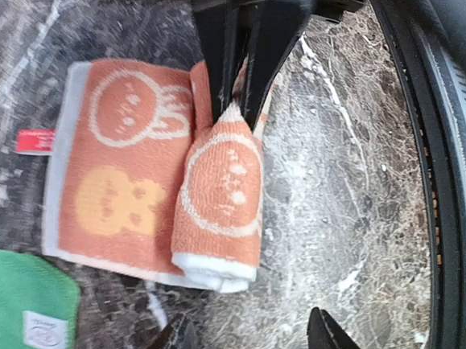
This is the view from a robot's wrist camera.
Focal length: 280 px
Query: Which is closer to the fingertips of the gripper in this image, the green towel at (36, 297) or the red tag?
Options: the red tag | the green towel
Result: the green towel
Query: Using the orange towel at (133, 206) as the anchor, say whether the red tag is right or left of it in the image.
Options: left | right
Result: left
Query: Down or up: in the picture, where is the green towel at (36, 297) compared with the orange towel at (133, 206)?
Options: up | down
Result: down
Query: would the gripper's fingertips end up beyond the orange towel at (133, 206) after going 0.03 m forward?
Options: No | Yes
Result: No
